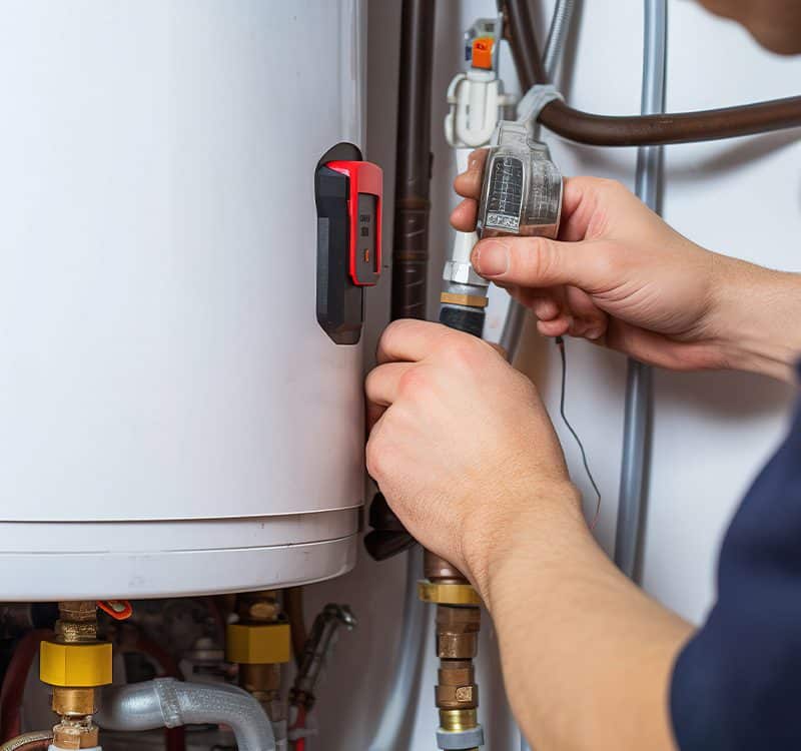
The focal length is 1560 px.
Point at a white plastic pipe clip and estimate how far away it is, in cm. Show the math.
Location: (474, 108)
Opposite edges: (460, 147), (487, 70)
Size in pixels = √((487 - 460)² + (147 - 70)²) = 82 px
Real size ≈ 3.9 cm
Depth = focal length · real size / size in pixels = 1560 · 3.9 / 82 = 74.2 cm
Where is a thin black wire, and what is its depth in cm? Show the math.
Location: (573, 433)
Opposite edges: (557, 336), (597, 521)
Size in pixels = √((597 - 557)² + (521 - 336)²) = 189 px
Real size ≈ 9.2 cm
Depth = focal length · real size / size in pixels = 1560 · 9.2 / 189 = 75.9 cm
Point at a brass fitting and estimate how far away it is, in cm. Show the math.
Location: (260, 649)
Opposite edges: (253, 592), (272, 721)
Size in pixels = √((272 - 253)² + (721 - 592)²) = 130 px
Real size ≈ 6.3 cm
Depth = focal length · real size / size in pixels = 1560 · 6.3 / 130 = 75.6 cm
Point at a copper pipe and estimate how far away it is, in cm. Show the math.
Location: (295, 620)
Opposite edges: (292, 587), (299, 665)
Size in pixels = √((299 - 292)² + (665 - 587)²) = 78 px
Real size ≈ 4.1 cm
Depth = focal length · real size / size in pixels = 1560 · 4.1 / 78 = 82.0 cm
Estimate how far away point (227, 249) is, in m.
0.620
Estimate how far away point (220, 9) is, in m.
0.612
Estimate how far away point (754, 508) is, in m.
0.455
